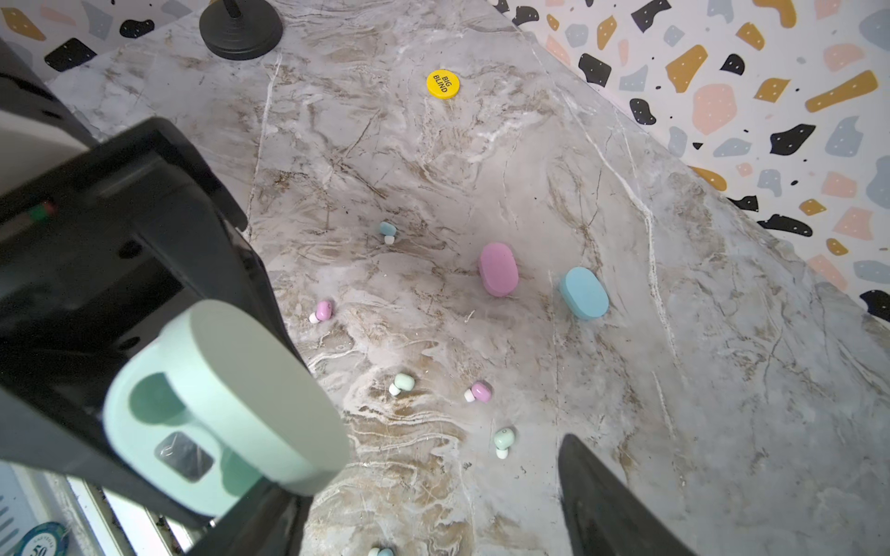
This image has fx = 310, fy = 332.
Query: If the frame stays fixed, which way must the picture move to put the open charging case at [226, 385] in the centre, left or right?
Result: right
Query: If the camera turned toward the open charging case at [226, 385] and badly overshot, from which edge of the view would the open charging case at [226, 385] leave, right or left?
Result: right
